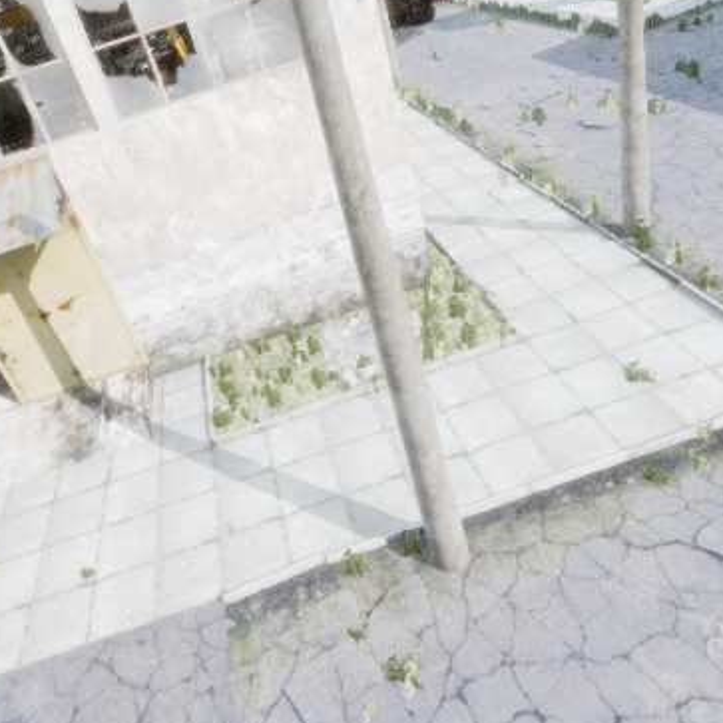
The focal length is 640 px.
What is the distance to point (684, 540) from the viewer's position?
8.71 m

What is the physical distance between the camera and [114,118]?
10.4 m

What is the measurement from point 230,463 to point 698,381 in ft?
24.9

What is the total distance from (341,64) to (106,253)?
27.4 feet

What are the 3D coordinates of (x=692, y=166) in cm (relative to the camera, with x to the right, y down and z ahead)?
(782, -475, 1559)

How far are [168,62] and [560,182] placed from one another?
34348 mm

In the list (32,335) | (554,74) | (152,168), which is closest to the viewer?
(152,168)

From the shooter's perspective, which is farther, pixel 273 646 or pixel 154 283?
pixel 154 283

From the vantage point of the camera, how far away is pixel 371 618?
864 centimetres

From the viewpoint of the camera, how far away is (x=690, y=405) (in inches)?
403

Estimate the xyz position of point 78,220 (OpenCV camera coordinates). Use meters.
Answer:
(-5.34, -2.66, 11.26)

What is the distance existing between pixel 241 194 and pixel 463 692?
28.1 ft

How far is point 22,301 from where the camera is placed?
11.9 metres

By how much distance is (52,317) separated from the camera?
40.2ft

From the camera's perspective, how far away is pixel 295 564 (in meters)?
9.34

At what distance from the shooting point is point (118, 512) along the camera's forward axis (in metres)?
11.0

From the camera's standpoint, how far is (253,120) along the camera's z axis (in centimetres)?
1107

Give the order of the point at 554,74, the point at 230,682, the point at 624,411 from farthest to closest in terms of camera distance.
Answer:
1. the point at 554,74
2. the point at 624,411
3. the point at 230,682

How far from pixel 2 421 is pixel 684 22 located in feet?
85.3

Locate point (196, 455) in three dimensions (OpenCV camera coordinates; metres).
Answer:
(-3.01, 1.62, 11.62)

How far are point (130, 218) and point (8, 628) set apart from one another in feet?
22.7

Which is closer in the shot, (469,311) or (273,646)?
(273,646)

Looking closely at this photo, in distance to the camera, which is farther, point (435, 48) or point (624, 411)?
point (435, 48)
